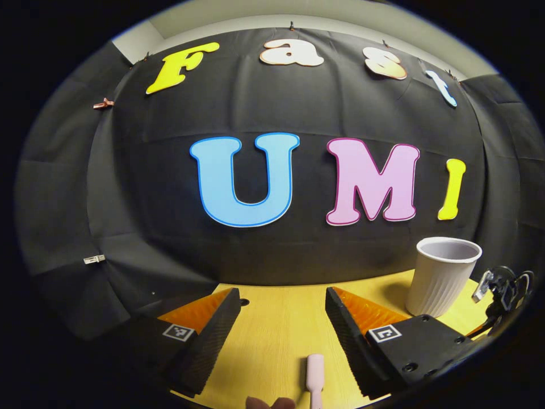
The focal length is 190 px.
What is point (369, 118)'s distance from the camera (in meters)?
0.441

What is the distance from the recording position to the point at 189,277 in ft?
1.871

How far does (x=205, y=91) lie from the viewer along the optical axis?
0.429m

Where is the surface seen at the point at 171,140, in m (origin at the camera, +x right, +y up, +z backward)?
(-0.306, 0.220, -0.455)

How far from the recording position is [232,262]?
55.7 cm

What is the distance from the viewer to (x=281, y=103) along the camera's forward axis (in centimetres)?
44.0

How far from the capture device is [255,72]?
0.418 m

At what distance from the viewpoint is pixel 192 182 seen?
1.594 feet

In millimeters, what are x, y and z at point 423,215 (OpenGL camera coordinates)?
(565, -43, -505)

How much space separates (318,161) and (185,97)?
1.566 feet

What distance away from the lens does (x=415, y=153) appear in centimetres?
45.5

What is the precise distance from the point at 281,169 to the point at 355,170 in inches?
8.23

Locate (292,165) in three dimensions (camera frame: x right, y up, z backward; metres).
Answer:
(0.054, 0.122, -0.479)

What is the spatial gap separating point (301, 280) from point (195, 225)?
412 mm

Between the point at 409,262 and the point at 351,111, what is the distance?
693mm

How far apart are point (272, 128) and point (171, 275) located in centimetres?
66.5

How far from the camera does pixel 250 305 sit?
0.512m

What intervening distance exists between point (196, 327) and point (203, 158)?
0.476 meters
